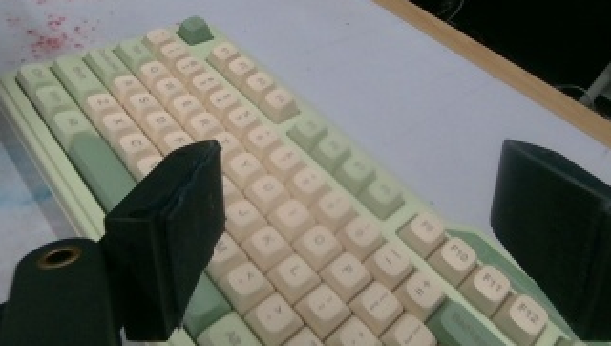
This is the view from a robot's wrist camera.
Report the depth value at the spot at pixel (226, 52).
The range from the camera to the spot at pixel (226, 52) is 0.276 metres.

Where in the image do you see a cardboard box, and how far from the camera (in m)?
This photo doesn't show any cardboard box.

What is the depth value of the spot at pixel (214, 184)?
The spot at pixel (214, 184) lies at roughly 0.094 metres from the camera.

Can the camera see the keys right now?
yep

